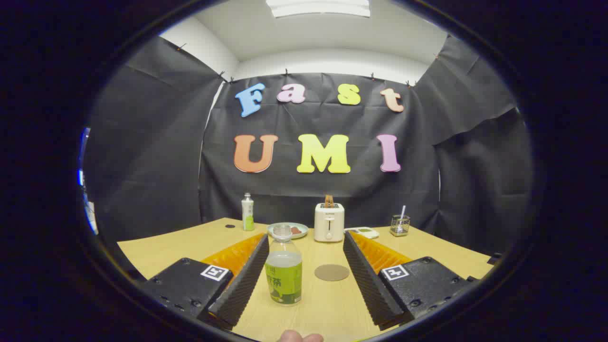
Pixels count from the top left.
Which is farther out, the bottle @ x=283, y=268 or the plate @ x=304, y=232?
plate
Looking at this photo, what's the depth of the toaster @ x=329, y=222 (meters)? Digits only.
0.59
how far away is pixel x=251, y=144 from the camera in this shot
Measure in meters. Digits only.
1.01
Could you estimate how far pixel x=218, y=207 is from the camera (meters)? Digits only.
0.94
